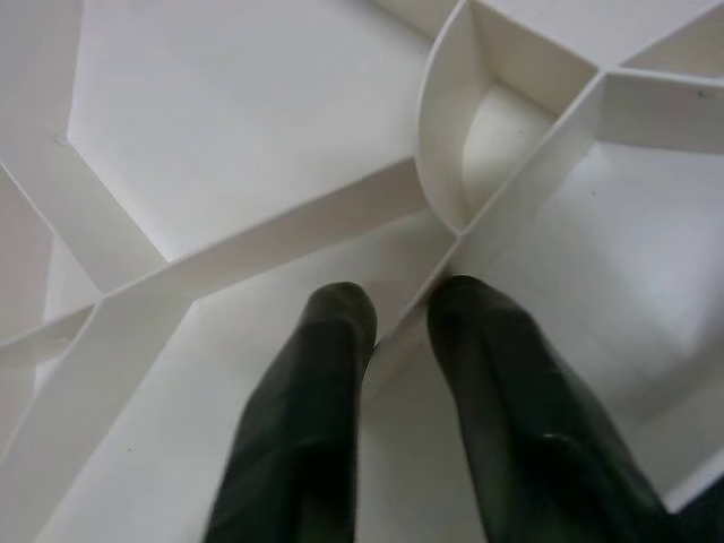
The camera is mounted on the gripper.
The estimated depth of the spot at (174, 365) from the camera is 148 mm.
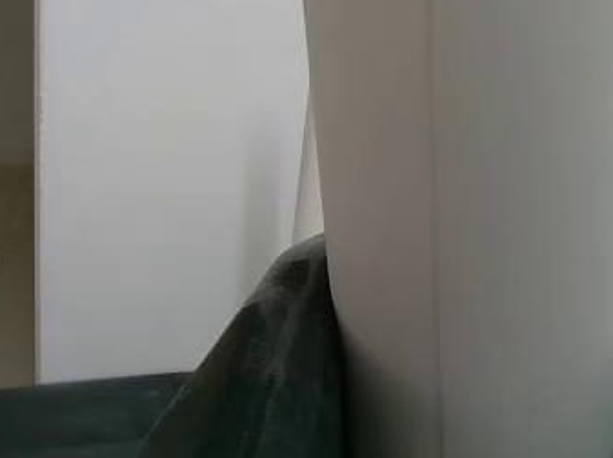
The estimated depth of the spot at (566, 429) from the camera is 66 mm.
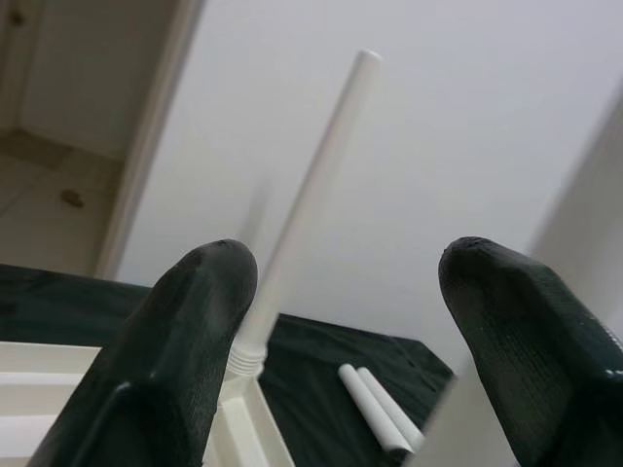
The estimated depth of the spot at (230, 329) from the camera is 83 mm.
